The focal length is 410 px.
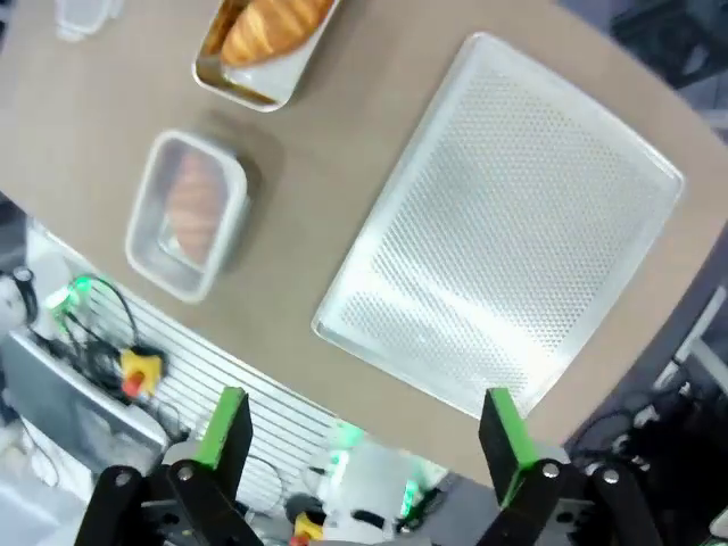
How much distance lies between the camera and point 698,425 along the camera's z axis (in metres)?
1.28

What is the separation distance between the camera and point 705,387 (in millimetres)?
1349

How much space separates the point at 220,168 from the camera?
1.514ft

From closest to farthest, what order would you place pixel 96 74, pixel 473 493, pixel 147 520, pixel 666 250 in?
pixel 147 520 < pixel 666 250 < pixel 96 74 < pixel 473 493

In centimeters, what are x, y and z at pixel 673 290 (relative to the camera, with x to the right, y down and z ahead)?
(40.0, 1.2, 42.8)

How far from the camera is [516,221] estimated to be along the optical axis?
440 millimetres

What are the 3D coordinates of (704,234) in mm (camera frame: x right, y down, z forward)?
(434, -59, 397)

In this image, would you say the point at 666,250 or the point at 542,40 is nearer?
the point at 542,40

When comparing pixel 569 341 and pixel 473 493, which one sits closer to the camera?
pixel 569 341

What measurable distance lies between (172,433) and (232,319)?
0.51 metres

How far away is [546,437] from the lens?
529 millimetres

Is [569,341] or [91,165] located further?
[91,165]

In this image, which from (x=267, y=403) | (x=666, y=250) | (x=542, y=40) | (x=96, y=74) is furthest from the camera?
(x=267, y=403)

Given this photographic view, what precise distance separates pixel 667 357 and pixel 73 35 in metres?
2.04

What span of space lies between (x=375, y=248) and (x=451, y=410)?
0.806 ft

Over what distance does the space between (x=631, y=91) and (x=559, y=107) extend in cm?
9.8

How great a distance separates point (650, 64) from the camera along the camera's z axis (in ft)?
3.22

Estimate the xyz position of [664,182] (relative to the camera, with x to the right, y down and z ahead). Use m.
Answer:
(0.355, -0.117, 0.387)

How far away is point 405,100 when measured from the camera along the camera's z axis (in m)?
0.42

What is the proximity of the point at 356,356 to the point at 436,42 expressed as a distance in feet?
1.28

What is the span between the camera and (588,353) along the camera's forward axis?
1.568ft

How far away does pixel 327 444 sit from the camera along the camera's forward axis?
0.76 meters

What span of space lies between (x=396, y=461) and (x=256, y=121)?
614mm
